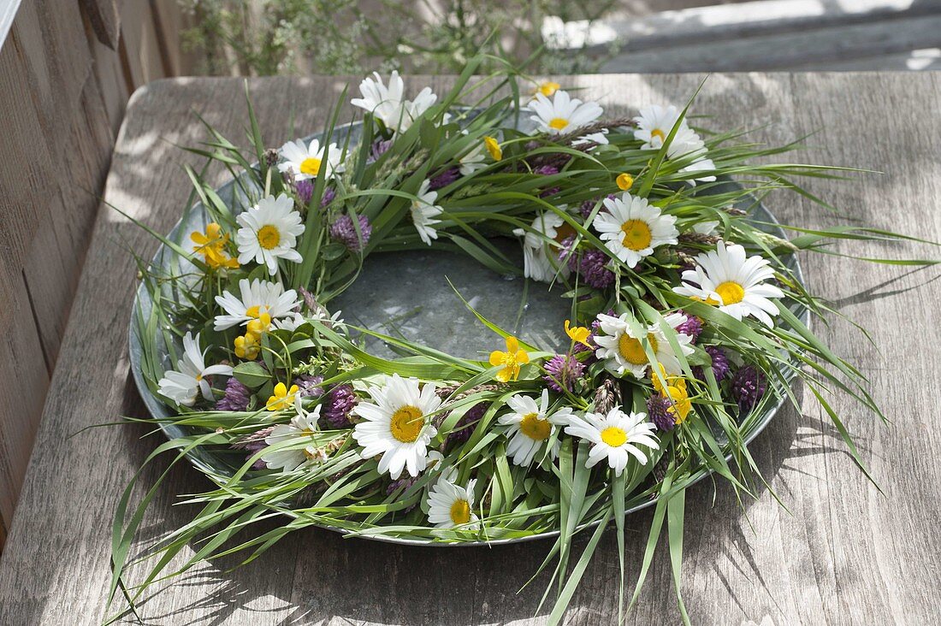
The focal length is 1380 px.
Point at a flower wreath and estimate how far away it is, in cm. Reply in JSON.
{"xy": [513, 404], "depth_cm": 67.1}
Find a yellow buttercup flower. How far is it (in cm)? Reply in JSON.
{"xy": [673, 393], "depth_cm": 67.7}
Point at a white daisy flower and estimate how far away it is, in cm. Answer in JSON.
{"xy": [733, 282], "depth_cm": 72.7}
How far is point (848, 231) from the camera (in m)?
0.836
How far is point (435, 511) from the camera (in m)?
0.666
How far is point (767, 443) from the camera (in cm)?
73.4
